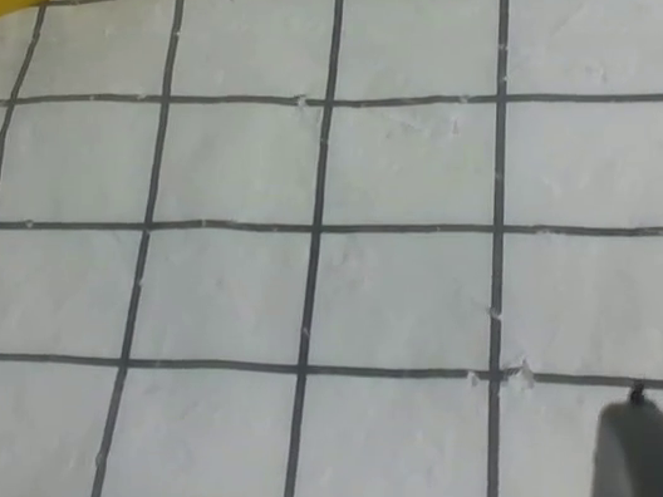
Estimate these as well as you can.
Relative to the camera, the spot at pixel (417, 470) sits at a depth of 27.1cm.
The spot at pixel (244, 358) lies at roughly 29.1cm from the camera.
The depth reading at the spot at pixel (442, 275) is 29.1cm.
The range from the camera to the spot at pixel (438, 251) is 29.4cm.
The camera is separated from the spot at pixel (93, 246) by 31.2cm.
